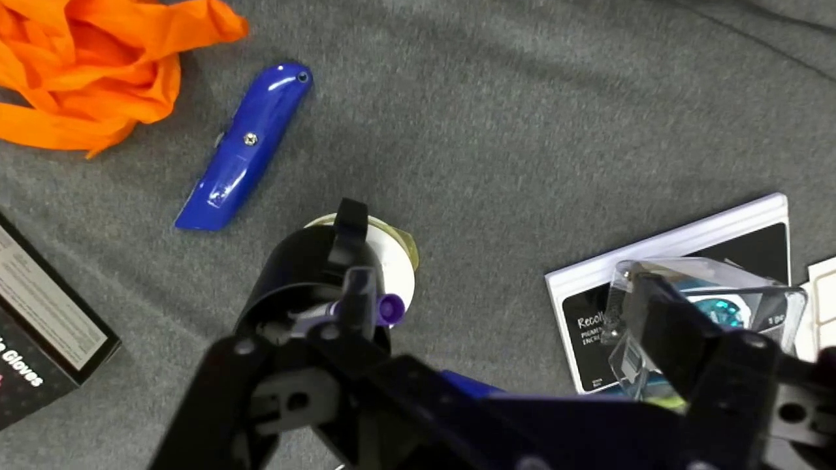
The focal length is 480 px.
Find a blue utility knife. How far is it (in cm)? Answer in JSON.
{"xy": [244, 153], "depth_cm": 32.1}
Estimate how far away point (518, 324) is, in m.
0.410
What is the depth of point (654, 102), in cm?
35.3
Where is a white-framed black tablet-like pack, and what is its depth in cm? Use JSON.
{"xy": [667, 251], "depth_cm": 39.5}
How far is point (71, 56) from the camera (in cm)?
25.8
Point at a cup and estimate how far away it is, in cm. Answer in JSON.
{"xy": [280, 260], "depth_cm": 27.0}
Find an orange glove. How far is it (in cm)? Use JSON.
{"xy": [97, 71], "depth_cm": 25.7}
